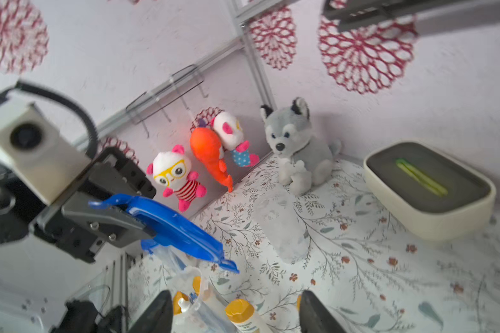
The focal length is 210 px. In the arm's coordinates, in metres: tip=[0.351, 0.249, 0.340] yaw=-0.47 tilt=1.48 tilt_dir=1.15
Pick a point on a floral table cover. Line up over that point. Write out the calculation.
Floral table cover: at (440, 308)
Where the gripper would land: below the picture
Gap right in the picture ≈ 0.168 m
Gap up in the picture ≈ 0.117 m
Picture right, in the arm's axes = (cos(yaw), sin(yaw)) = (cos(-0.47), sin(-0.47)) = (0.892, -0.453)
Picture up, in the arm's axes = (-sin(yaw), cos(yaw)) = (0.453, 0.892)
Move = gap right × picture right + gap up × picture up = 0.168 × (0.892, -0.453) + 0.117 × (0.453, 0.892) = (0.203, 0.028) m
New position = tip + move = (0.351, 0.249) + (0.203, 0.028) = (0.554, 0.277) m
Length of the move = √(0.203² + 0.028²) = 0.205 m
Already lined up (within 0.02 m)? 0.205 ≥ 0.02, so no
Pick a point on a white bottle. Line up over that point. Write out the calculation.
White bottle: at (242, 312)
Where the gripper would land: below the picture
Gap right in the picture ≈ -0.091 m
Gap up in the picture ≈ 0.114 m
Picture right, in the arm's axes = (cos(yaw), sin(yaw)) = (cos(-0.47), sin(-0.47)) = (0.892, -0.453)
Picture up, in the arm's axes = (-sin(yaw), cos(yaw)) = (0.453, 0.892)
Move = gap right × picture right + gap up × picture up = -0.091 × (0.892, -0.453) + 0.114 × (0.453, 0.892) = (-0.030, 0.143) m
New position = tip + move = (0.351, 0.249) + (-0.030, 0.143) = (0.321, 0.392) m
Length of the move = √((-0.030)² + 0.143²) = 0.146 m
Already lined up (within 0.02 m)? 0.146 ≥ 0.02, so no
